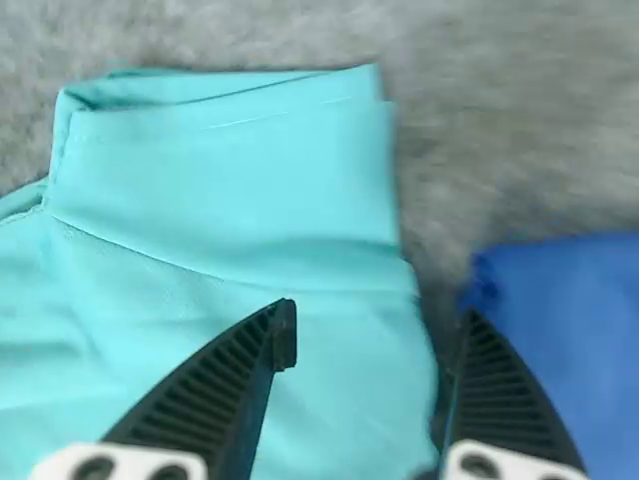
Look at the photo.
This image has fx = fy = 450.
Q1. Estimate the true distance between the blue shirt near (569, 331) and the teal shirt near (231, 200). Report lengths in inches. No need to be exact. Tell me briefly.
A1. About 6 inches apart.

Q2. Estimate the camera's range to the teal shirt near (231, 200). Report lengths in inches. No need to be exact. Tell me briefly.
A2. 8 inches, roughly.

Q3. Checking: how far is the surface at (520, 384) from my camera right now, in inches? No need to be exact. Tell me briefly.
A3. Depth: 4 inches.

